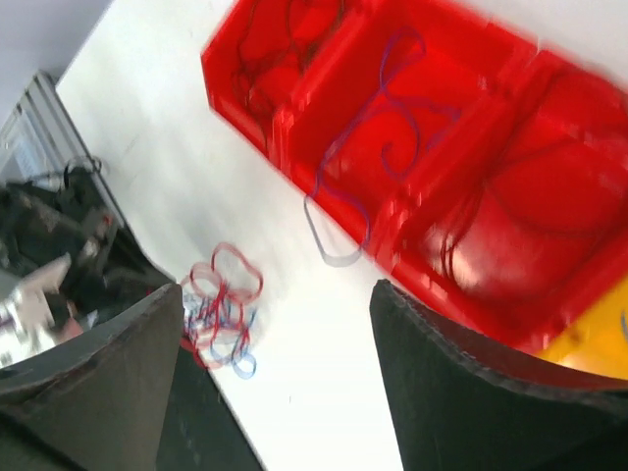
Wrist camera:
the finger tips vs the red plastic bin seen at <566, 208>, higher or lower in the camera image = lower
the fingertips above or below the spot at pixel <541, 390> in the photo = above
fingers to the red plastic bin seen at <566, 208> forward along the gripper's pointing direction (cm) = 12.9
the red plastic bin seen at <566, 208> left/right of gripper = right
